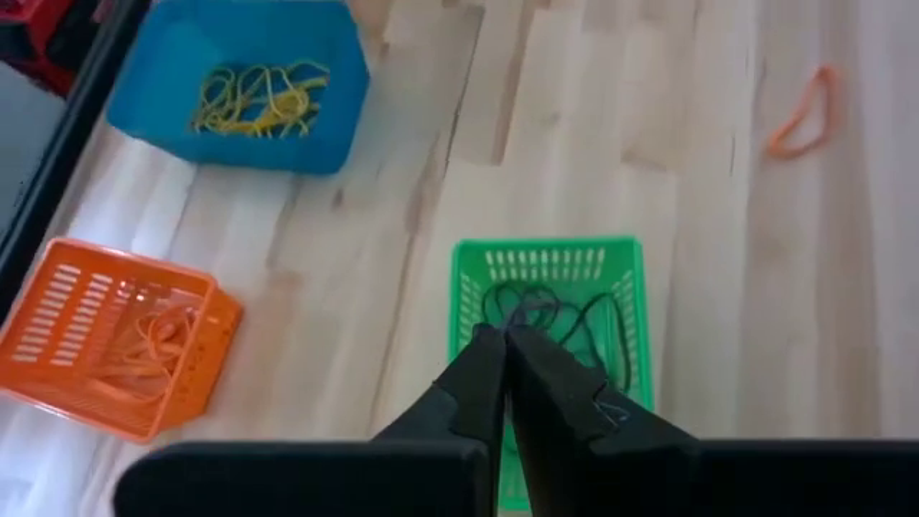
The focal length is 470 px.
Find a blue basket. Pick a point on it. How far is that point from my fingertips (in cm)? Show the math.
Where the fingertips would meet: pixel (506, 344), depth ≈ 11.0 cm
Blue basket: pixel (203, 35), depth ≈ 41.5 cm
Forward = object depth - fingertip depth = 41.5 - 11.0 = 30.5 cm
Right of the fingertips ≈ -24.5 cm
Down from the fingertips ≈ -22.4 cm
Total distance = sqrt(forward^2 + right^2 + down^2) = sqrt(30.5^2 + (-24.5)^2 + (-22.4)^2) = 45.1 cm
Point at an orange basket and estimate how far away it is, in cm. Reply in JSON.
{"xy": [122, 323], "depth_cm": 37.7}
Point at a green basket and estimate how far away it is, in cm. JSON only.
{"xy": [585, 267], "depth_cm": 30.3}
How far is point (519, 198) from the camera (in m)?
0.35
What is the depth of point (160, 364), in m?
0.36
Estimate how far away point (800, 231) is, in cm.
31.4
